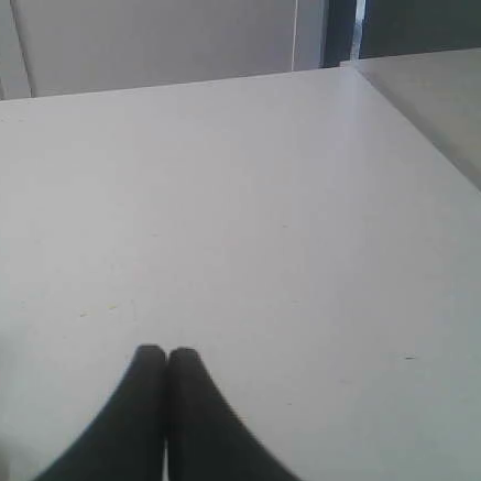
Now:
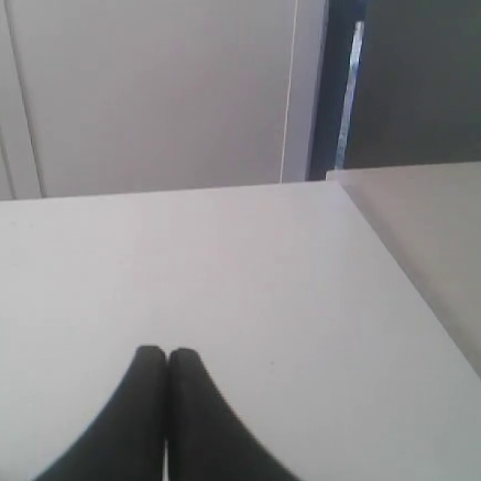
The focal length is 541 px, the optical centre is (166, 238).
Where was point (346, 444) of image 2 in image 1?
[368, 296]
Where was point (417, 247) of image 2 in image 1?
[444, 121]
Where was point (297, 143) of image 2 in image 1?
[310, 42]
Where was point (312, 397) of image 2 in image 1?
[329, 256]
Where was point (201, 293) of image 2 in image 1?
[206, 171]
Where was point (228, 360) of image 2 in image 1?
[235, 228]
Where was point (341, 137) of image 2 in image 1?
[358, 31]
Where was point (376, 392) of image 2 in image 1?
[402, 248]
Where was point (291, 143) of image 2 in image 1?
[302, 42]
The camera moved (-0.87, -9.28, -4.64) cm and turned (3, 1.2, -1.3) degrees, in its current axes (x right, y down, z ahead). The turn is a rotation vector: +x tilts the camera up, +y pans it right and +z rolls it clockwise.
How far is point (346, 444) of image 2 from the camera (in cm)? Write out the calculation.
In image 1: (368, 296)
Lens distortion: small
Corrected for the turn = (368, 296) rotated by (-3, -1.2, 1.3) degrees = (355, 329)
Parallax in y = 329 - 444 = -115 px
Pixels from centre = 329 - 238 = 91 px
Depth = (focal length * move down - pixels from centre * move ahead) / parallax = (541 * (-9.28) - 91 * (-4.64)) / (-115) = (-5020.48 - (-422.24)) / (-115) = -4598.24 / (-115) = 40.0 cm
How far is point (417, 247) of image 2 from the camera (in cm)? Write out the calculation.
In image 1: (444, 121)
Lens distortion: small
Corrected for the turn = (444, 121) rotated by (-3, -1.2, 1.3) degrees = (429, 157)
Parallax in y = 157 - 247 = -90 px
Pixels from centre = 157 - 238 = -81 px
Depth = (focal length * move down - pixels from centre * move ahead) / parallax = (541 * (-9.28) - (-81) * (-4.64)) / (-90) = (-5020.48 - 375.84) / (-90) = -5396.32 / (-90) = 60.0 cm
